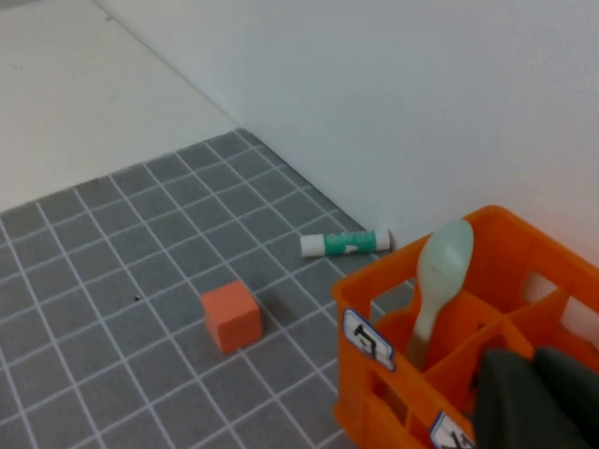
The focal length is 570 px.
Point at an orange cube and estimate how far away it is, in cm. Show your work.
Position in the image: (234, 323)
Opposite edges: (220, 287), (244, 345)
Size in the image = sqrt((244 - 220)^2 + (345 - 287)^2) = 63 px
True size ≈ 5.1 cm
Depth = focal length * true size / size in the image = 570 * 5.1 / 63 = 46.1 cm
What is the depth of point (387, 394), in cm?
34.1
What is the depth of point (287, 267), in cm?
52.2
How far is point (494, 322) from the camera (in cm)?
32.6
